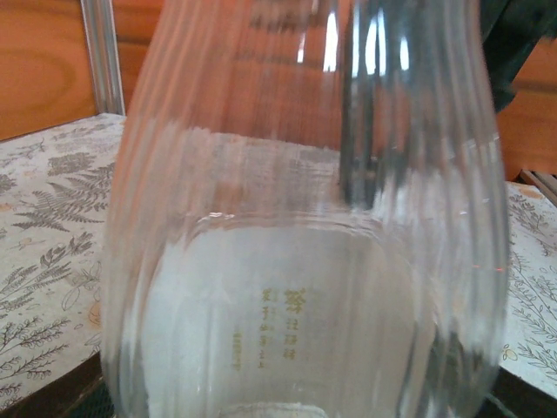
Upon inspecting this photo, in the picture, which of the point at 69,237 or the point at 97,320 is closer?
the point at 97,320

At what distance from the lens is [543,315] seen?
24.5 centimetres

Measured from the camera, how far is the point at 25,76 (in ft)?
1.66

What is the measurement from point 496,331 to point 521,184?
15.26 inches

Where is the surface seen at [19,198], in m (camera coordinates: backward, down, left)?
(-0.324, -0.010, 0.250)

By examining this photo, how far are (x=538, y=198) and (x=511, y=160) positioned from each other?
0.353 feet

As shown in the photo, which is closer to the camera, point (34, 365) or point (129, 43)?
point (34, 365)

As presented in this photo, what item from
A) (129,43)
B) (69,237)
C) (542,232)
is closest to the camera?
(69,237)

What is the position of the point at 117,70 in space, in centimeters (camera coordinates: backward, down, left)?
(-62.2, -25.5, 29.8)

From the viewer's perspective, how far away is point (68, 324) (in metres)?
0.20

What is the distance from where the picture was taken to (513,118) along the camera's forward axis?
49.5cm

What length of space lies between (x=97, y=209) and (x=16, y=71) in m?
0.34

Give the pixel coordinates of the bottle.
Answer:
[305,262]

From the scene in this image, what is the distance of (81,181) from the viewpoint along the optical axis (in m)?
0.36

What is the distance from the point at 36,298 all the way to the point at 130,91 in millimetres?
524

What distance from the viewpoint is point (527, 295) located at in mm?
263

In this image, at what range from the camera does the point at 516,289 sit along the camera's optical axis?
0.881 feet

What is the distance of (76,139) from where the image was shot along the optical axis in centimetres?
47.5
